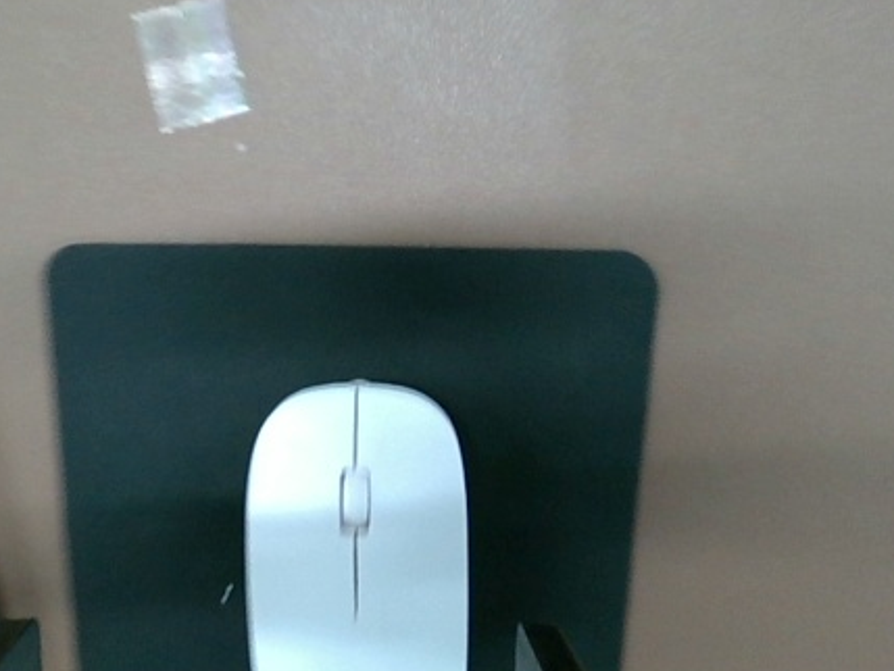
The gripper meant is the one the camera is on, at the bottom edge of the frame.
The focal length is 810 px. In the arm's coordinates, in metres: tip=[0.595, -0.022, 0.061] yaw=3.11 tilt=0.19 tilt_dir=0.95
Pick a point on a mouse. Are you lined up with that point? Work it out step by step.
Mouse: at (357, 565)
Spot straight below the gripper: (314, 517)
Error right in the image ~ 0.011 m
Error up in the image ~ -0.014 m
Image right, in the arm's axes = (cos(yaw), sin(yaw)) = (cos(3.11), sin(3.11)) = (-1.000, 0.032)
Image up, in the arm's axes = (-sin(yaw), cos(yaw)) = (-0.032, -1.000)
Move = error right * image right + error up * image up = 0.011 * (-1.000, 0.032) + (-0.014) * (-0.032, -1.000) = (-0.011, 0.014) m
Goal = tip + move = (0.595, -0.022) + (-0.011, 0.014) = (0.584, -0.008) m
Length of the move = sqrt((-0.011)**2 + 0.014**2) = 0.018 m
Lined up (within 0.02 m)? 0.018 < 0.02, so yes
